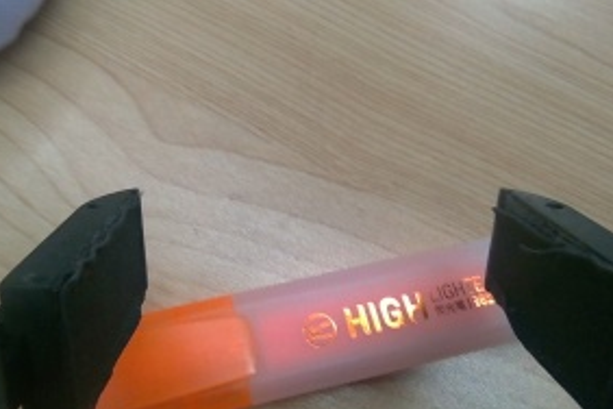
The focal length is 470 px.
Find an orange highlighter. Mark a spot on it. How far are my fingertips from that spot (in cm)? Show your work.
Where the fingertips would meet: at (312, 216), depth ≈ 11.2 cm
Orange highlighter: at (338, 338), depth ≈ 10.3 cm
Ahead = object depth − fingertip depth = 10.3 − 11.2 = -0.9 cm
Right of the fingertips ≈ 0.5 cm
Down from the fingertips ≈ 2.6 cm
Straight-line distance = √(ahead² + right² + down²) = √((-0.9)² + 0.5² + 2.6²) = 2.8 cm
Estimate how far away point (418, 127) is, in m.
0.143
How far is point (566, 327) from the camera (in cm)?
7.1
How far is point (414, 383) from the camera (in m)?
0.113
